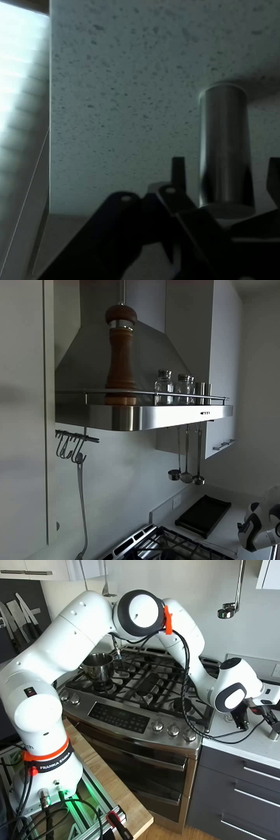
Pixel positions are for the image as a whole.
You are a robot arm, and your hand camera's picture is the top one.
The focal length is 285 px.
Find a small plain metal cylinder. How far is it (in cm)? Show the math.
Pixel: (226, 140)
Endpoints: (226, 84), (226, 218)
Span in the image = 218 − 84 = 134 px
Actual span ≈ 8.4 cm
Depth = focal length × actual span / span in the image = 285 × 8.4 / 134 = 17.9 cm
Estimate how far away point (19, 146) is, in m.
0.63
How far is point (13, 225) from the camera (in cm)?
55.6
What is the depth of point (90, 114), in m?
0.23
